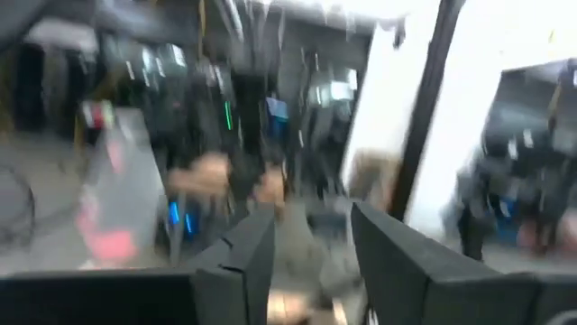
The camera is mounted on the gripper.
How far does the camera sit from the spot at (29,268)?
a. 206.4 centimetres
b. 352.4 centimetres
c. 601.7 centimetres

a.

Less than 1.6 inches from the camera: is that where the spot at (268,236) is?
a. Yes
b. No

b.

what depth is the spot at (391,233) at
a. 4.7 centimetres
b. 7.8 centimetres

b.

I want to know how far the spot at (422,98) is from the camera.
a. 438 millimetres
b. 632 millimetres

b.

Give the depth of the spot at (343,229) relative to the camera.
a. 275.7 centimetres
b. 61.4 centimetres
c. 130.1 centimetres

a.

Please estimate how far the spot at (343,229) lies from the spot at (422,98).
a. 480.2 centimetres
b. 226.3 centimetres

b.

